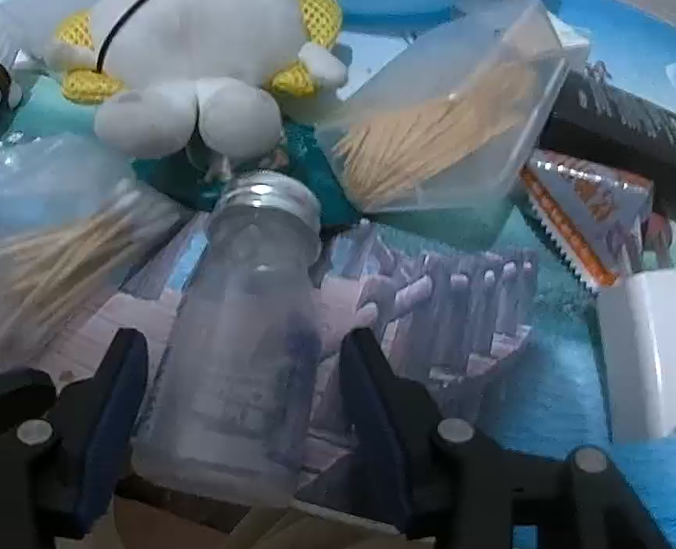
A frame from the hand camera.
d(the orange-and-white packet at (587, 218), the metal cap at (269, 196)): 4 in
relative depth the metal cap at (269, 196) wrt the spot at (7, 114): -2 in
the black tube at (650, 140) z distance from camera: 6 in
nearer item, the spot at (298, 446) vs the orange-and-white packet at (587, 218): the spot at (298, 446)
